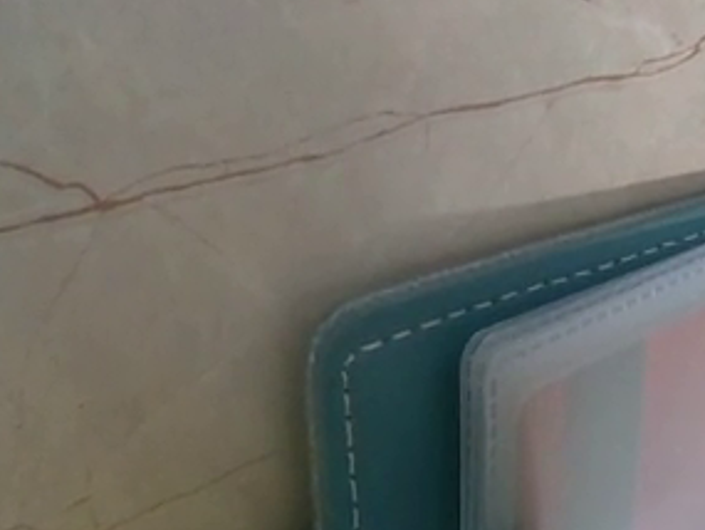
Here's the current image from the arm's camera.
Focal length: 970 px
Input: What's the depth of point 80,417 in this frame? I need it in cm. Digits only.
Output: 8
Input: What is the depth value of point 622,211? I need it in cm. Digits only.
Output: 10
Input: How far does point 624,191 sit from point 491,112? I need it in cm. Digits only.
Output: 2
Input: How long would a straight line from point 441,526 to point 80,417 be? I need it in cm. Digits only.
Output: 4
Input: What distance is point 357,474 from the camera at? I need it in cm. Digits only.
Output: 9
